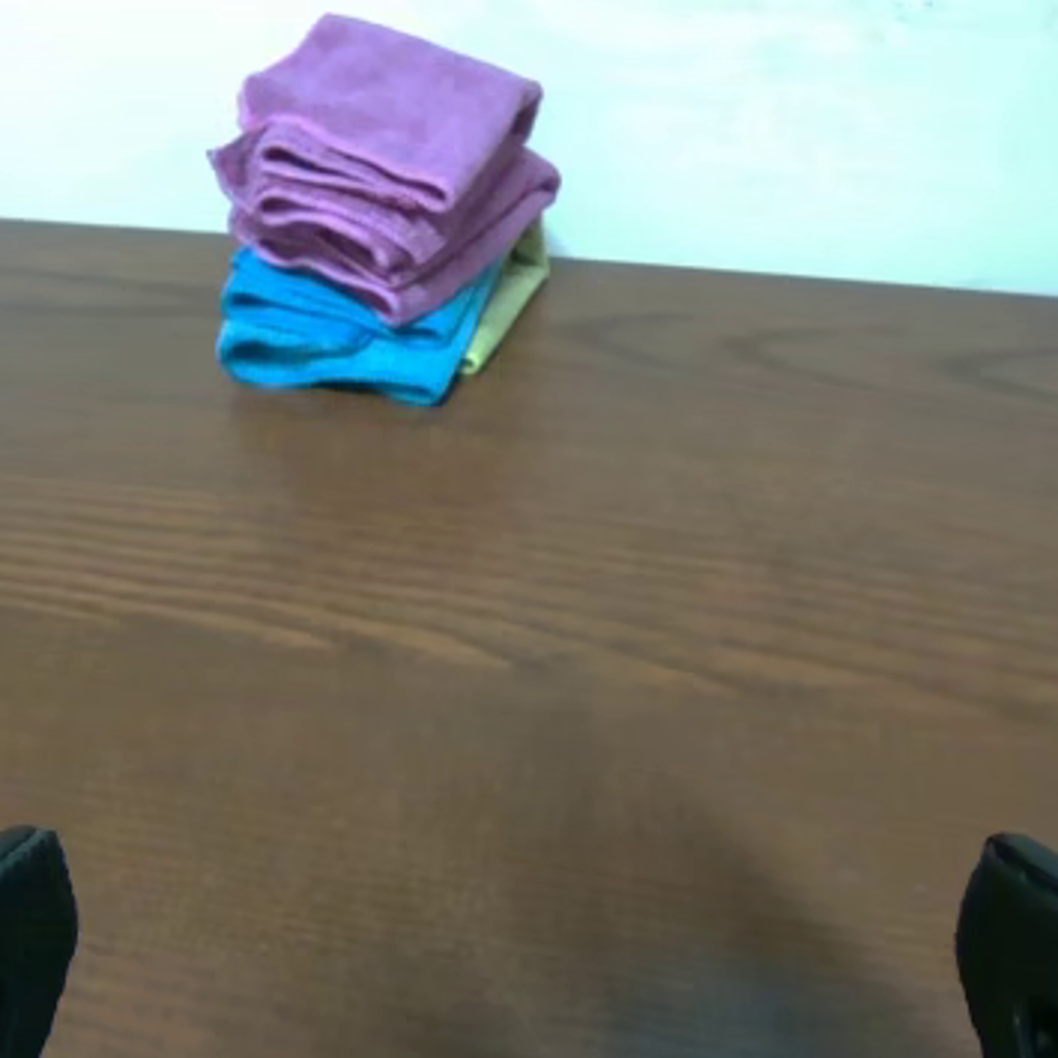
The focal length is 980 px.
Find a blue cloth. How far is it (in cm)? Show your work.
Location: (306, 339)
Edge pixels: (226, 322), (474, 333)
Size in pixels = √((474 - 226)² + (333 - 322)²) = 248 px
True size ≈ 11.7 cm
Depth = focal length × true size / size in pixels = 980 × 11.7 / 248 = 46.2 cm
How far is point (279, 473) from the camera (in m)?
0.41
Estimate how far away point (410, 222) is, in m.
0.41
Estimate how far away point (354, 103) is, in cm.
42.4
